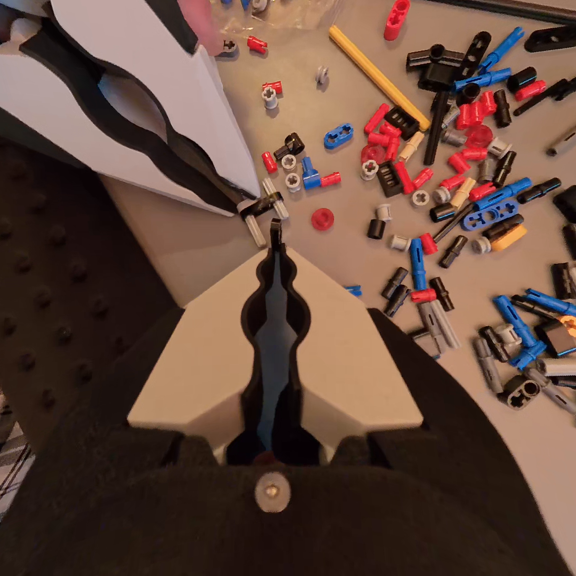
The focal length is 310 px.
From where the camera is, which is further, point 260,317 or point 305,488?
point 260,317

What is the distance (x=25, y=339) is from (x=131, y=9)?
153 mm

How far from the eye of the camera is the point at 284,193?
158mm

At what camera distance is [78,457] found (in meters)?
0.06

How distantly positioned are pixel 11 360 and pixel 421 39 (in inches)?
10.27

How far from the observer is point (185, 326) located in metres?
0.09

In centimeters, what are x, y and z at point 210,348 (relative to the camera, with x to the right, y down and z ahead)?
(-2.1, 1.6, 8.0)

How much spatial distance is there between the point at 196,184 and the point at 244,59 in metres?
0.08

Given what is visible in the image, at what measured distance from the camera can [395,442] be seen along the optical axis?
0.06 meters

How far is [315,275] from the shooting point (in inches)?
4.38

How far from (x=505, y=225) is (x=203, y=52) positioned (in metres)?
0.14

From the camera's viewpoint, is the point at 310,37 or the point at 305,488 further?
the point at 310,37

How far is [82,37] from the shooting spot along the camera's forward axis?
0.294 ft

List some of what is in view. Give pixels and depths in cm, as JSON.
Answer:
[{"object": "grey table", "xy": [564, 508], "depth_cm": 13.8}, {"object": "yellow axle", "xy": [378, 78], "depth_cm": 14.9}, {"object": "long black axle", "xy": [496, 4], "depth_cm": 14.3}]

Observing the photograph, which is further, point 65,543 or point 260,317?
point 260,317

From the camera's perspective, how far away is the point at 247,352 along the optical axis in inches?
3.14

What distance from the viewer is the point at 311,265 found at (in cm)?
11.6

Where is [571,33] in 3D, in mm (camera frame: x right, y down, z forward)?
(125, -112, 138)
